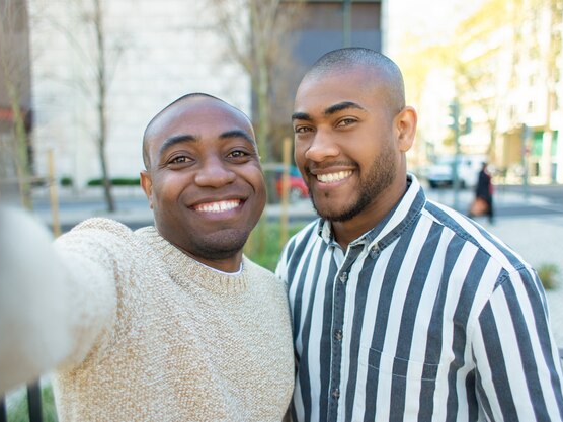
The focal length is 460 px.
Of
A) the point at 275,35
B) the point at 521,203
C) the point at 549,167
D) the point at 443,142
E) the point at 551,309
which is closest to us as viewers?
the point at 551,309

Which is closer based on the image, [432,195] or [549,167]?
[432,195]

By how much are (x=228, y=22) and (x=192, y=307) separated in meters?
9.04

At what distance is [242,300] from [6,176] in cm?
92

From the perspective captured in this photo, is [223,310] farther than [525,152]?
No

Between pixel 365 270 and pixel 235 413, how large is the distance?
683 mm

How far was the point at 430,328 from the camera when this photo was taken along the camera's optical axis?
59.4 inches

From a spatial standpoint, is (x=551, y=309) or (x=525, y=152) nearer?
(x=551, y=309)

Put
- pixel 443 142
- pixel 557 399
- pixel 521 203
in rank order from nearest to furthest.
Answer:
pixel 557 399
pixel 521 203
pixel 443 142

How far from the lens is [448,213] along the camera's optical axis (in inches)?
67.6

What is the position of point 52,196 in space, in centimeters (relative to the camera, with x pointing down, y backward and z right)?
(-26, -846, -419)

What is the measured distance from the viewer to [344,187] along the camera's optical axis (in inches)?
70.0

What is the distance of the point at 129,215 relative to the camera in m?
16.0

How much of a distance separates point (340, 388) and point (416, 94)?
39792 millimetres

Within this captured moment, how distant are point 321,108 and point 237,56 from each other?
29.5 ft

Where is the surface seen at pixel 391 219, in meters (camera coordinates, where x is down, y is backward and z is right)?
(0.03, -1.73, 0.41)

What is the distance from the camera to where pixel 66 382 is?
3.81 feet

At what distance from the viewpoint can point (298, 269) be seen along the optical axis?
213 cm

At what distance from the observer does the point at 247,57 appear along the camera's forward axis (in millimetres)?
10781

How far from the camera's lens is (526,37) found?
26.3 metres

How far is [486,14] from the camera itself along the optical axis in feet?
80.4

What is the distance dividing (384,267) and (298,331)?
493 mm

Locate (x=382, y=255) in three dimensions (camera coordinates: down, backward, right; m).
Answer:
(0.16, -1.70, 0.37)
